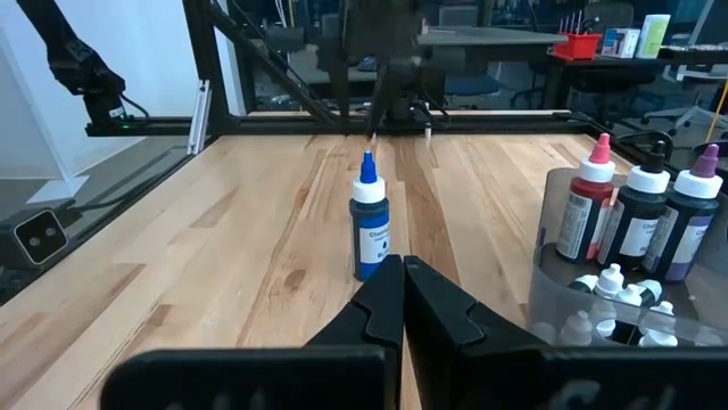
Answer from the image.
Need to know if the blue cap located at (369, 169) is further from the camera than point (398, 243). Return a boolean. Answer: False
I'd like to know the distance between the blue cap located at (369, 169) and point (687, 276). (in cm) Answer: Approx. 30.3 cm
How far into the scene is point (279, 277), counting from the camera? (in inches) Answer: Approx. 13.8 in
